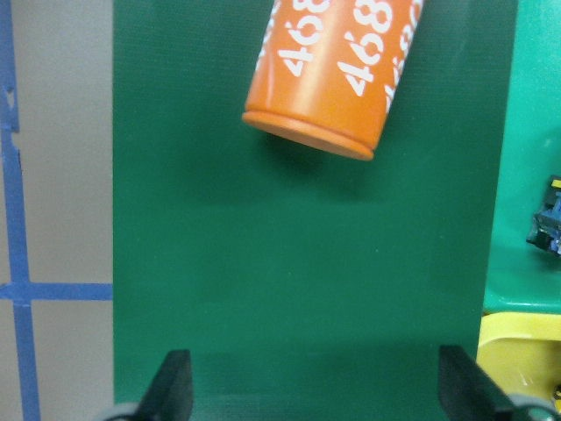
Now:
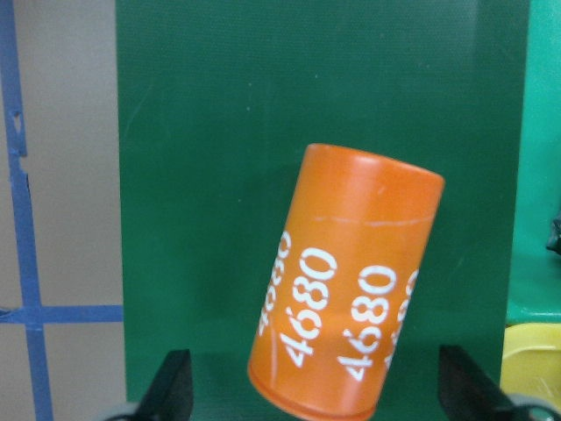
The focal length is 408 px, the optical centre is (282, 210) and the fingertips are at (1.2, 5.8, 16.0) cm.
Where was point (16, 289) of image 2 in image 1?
[4, 265]
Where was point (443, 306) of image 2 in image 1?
[423, 290]
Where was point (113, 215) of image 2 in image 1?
[105, 194]
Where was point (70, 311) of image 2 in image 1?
[58, 288]
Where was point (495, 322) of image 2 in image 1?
[473, 309]
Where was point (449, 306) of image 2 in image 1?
[428, 291]
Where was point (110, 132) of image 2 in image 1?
[104, 110]
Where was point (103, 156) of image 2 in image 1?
[97, 135]
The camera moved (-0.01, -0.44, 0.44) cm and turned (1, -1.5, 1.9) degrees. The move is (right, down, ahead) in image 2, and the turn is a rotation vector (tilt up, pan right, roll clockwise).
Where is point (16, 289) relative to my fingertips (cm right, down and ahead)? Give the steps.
Match in image 1: (4, 265)
Lens distortion: small
Without the rotation = (4, 265) rotated by (-1, 1.5, -1.9) degrees = (21, 280)
Shift in y = 280 - 289 = -9 px, too small to triangulate
Depth by eye: about 22.5 cm
Right of the camera = (x - centre x) * depth / focal length = (16 - 282) * 22.5 / 408 = -14.7 cm
Down from the camera = (y - centre y) * depth / focal length = (289 - 210) * 22.5 / 408 = 4.4 cm
From the fingertips = (right, down, depth) - fingertips = (-14.7, 4.4, 22.5) - (1.2, 5.8, 16.0) = (-15.9, -1.4, 6.5) cm
Is that point where the fingertips would close? no
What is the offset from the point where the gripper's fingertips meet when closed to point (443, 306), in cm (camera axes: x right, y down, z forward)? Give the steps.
Match in image 1: (423, 290)
Lens distortion: small
Without the rotation = (423, 290) rotated by (-1, 1.5, -1.9) degrees = (438, 293)
Shift in y = 293 - 306 = -13 px
Pixels from centre = 293 - 210 = 83 px
Depth = (focal length * move down - pixels from centre * move ahead) / shift = (408 * (-0.44) - 83 * 0.44) / (-13) = (-179.52 - 36.52) / (-13) = -216.04 / (-13) = 16.6 cm
Right of the camera = (x - centre x) * depth / focal length = (443 - 282) * 16.6 / 408 = 6.6 cm
Down from the camera = (y - centre y) * depth / focal length = (306 - 210) * 16.6 / 408 = 3.9 cm
From the fingertips = (right, down, depth) - fingertips = (6.6, 3.9, 16.6) - (1.2, 5.8, 16.0) = (5.4, -1.9, 0.6) cm
Is that point where the fingertips would close? no
